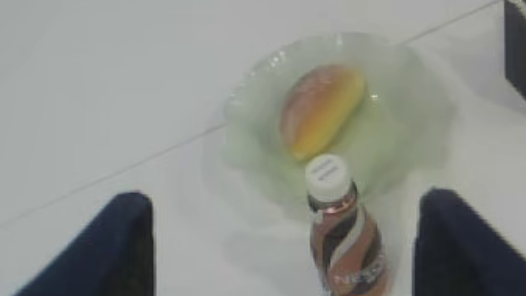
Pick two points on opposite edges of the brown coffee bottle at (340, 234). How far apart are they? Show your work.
Real span ≈ 5.2 cm
Endpoints: (310, 244), (374, 223)
Span in the image = sqrt((374 - 310)^2 + (244 - 223)^2) = 67 px
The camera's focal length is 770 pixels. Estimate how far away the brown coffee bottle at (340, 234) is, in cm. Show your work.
Depth = focal length * real span / span in the image = 770 * 5.2 / 67 = 59.8 cm
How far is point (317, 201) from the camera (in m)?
0.55
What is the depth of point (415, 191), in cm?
70.7
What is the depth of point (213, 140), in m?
0.81
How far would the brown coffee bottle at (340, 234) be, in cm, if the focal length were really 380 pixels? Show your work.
Depth = focal length * real span / span in the image = 380 * 5.2 / 67 = 29.5 cm
